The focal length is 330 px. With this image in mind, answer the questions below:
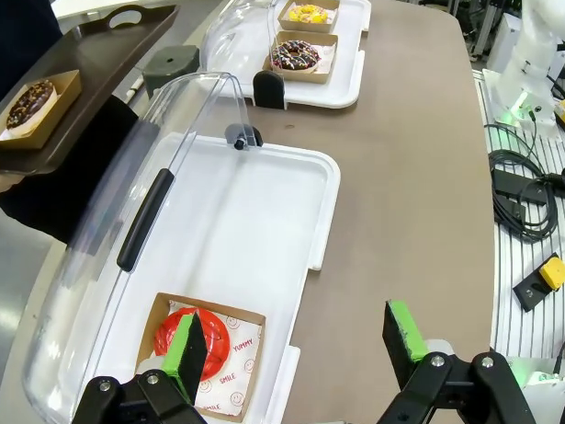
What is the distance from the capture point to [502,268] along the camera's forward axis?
0.554 metres

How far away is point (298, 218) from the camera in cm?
46.4

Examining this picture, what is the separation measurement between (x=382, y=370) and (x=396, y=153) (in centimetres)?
33.3

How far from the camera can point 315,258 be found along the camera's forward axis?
1.346 ft

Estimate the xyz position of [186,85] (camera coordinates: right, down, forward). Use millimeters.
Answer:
(-114, -150, 363)

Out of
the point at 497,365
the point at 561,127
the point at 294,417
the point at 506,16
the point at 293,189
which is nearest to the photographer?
the point at 497,365

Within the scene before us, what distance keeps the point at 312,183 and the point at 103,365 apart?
40.1 cm

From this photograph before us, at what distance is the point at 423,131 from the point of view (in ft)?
1.759

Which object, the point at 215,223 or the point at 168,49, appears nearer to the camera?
the point at 215,223

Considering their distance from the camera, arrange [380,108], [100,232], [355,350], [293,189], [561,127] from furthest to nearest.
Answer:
[561,127] > [380,108] > [293,189] > [355,350] > [100,232]

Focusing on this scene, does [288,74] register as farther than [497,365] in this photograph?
Yes

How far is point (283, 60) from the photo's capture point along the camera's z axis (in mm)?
588

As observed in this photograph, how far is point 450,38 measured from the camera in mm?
688

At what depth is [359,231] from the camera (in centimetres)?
45.5

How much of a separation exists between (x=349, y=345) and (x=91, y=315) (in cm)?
29.3

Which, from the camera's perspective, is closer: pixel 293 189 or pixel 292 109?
pixel 293 189

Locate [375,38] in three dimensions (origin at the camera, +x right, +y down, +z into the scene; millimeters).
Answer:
(215, -405, 683)

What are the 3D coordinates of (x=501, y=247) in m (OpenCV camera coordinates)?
(0.444, 0.072, 0.573)

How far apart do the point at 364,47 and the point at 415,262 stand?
0.495 m

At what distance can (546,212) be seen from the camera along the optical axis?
0.591 meters

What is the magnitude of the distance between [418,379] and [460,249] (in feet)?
1.327

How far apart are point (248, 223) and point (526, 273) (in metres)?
0.561

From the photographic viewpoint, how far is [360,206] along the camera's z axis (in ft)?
1.555
